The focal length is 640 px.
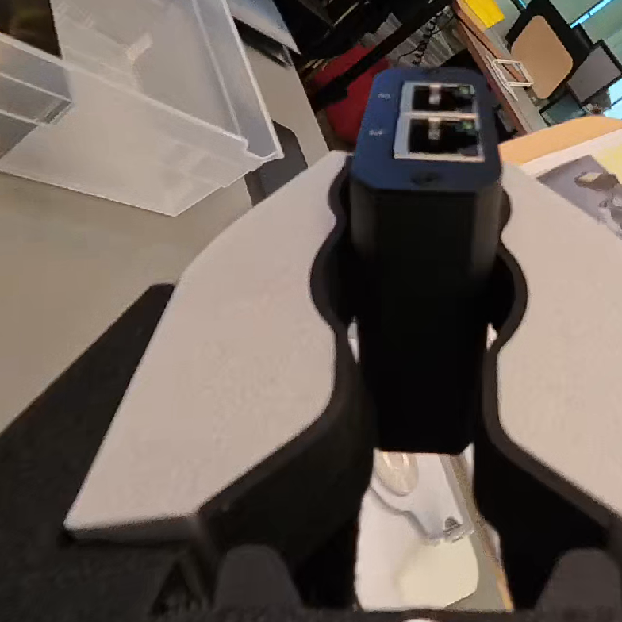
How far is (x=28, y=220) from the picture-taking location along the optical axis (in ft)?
1.344

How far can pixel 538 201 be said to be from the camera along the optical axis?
0.104 m

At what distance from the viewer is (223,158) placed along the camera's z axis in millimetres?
439

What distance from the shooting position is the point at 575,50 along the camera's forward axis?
244.5 cm

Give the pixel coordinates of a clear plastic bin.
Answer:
[125, 54]

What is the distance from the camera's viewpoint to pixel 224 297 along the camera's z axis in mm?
95

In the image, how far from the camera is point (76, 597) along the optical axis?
6.6cm

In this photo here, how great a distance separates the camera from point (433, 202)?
8.5cm

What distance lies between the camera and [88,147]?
40.4cm

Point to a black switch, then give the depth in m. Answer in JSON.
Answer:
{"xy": [426, 285], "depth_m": 0.094}
